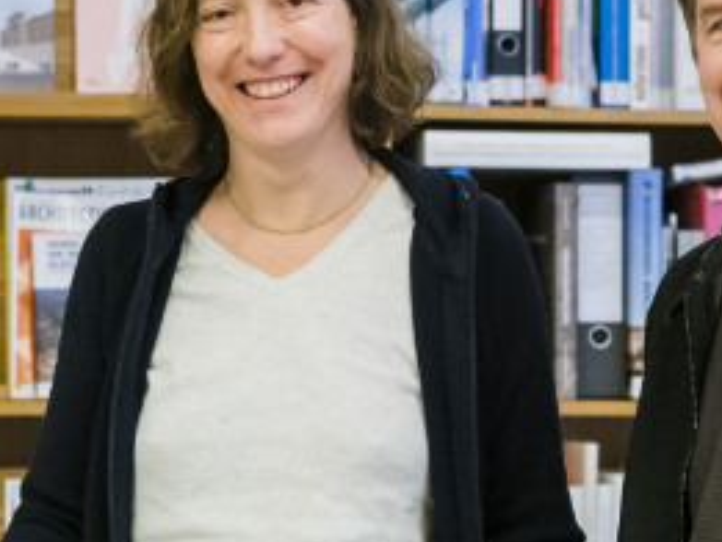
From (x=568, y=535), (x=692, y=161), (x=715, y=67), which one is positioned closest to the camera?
(x=715, y=67)

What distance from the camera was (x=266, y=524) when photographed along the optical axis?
1420 millimetres

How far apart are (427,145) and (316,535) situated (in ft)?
3.51

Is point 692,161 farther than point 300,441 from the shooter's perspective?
Yes

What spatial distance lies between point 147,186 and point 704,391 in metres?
1.31

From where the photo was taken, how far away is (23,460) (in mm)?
2738

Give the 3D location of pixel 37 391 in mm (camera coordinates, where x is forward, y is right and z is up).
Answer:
(2482, -457, -170)

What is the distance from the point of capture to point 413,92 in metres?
1.61

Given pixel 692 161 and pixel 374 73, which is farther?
pixel 692 161

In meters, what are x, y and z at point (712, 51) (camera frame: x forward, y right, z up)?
(1.29, 0.26, 0.16)

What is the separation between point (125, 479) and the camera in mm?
1482

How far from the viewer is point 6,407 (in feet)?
8.11

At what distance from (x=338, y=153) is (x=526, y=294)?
0.68ft

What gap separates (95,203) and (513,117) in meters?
0.60

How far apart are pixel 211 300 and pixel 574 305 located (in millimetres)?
1042

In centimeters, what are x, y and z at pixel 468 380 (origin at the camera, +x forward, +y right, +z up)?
(146, 9, -9)

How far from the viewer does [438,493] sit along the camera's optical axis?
144 centimetres

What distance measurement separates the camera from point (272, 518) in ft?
4.67

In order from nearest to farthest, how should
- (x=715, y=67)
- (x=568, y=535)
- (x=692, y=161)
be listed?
1. (x=715, y=67)
2. (x=568, y=535)
3. (x=692, y=161)

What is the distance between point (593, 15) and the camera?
248 cm

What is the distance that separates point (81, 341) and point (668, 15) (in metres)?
1.21

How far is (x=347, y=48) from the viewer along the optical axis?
1543mm

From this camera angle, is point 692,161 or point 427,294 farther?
point 692,161
